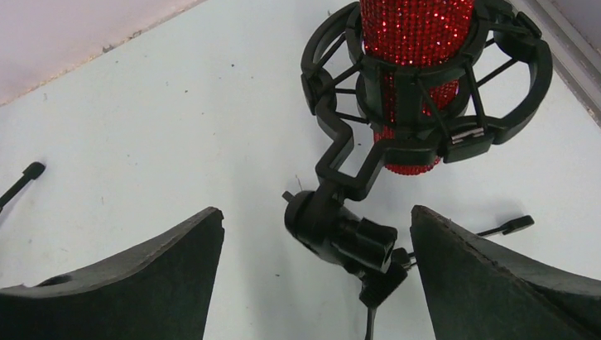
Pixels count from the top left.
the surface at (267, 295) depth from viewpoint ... 12.1in.
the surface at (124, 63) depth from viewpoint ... 19.6in.
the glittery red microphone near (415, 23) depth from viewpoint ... 4.4in.
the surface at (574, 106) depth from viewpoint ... 10.9in.
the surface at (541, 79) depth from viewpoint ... 4.8in.
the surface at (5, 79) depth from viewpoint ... 21.7in.
